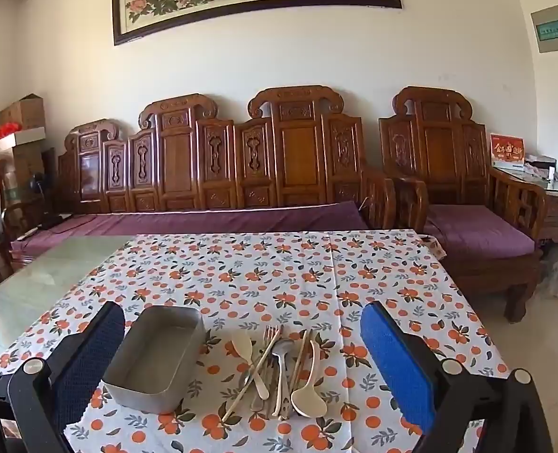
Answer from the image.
the spot at (302, 196) z-depth: 1.55 m
farther object (the spot at (120, 421) | the spot at (275, 4)): the spot at (275, 4)
point-to-point distance the spot at (91, 245)–the spot at (153, 201): 0.76 m
the spot at (153, 201) depth (from camera): 1.65 m
deeper of the spot at (91, 245) and the spot at (185, 192): the spot at (185, 192)
